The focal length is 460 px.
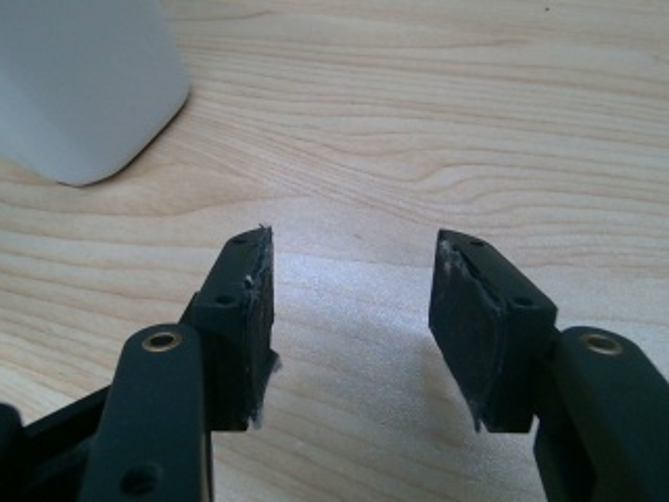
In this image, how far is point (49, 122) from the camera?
14.2cm

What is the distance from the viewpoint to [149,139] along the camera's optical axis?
0.565 feet

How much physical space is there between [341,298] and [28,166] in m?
0.13

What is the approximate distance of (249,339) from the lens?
0.08 m

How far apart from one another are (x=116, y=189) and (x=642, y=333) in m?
0.17

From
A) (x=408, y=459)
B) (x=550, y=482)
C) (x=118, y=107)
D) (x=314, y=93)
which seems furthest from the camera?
(x=314, y=93)

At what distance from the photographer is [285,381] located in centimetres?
12.2

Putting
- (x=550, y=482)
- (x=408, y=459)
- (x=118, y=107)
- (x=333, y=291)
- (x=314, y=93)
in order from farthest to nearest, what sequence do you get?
(x=314, y=93) → (x=118, y=107) → (x=333, y=291) → (x=408, y=459) → (x=550, y=482)

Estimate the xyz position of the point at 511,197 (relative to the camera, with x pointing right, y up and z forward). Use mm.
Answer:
(55, 17, 145)

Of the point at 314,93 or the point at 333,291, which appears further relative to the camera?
the point at 314,93

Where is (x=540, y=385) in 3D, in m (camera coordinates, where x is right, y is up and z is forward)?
(0.033, -0.022, 0.075)

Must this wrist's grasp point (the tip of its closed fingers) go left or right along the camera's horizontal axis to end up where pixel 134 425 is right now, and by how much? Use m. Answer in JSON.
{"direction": "left", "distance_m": 0.028}

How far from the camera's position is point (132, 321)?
13.6 centimetres

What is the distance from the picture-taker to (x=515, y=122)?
0.16m

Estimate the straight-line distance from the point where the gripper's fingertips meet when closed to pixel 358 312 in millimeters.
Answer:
21

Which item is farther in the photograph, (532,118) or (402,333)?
(532,118)

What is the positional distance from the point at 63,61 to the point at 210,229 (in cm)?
6.6

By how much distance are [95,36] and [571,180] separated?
6.12 inches

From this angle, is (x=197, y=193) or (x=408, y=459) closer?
(x=408, y=459)

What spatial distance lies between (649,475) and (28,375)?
14.9 cm

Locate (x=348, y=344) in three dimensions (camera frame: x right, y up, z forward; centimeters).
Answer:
(0.4, -2.6, 12.6)

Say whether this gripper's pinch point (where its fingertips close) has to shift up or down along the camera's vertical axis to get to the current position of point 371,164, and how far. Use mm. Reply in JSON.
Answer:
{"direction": "up", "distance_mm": 37}

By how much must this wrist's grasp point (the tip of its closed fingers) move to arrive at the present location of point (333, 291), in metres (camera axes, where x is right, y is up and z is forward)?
(-0.005, -0.006, 0.022)

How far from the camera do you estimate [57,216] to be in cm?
16.2

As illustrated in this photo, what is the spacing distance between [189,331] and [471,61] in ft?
0.52

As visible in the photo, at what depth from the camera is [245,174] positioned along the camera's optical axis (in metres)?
0.16

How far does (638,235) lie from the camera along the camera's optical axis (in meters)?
0.13
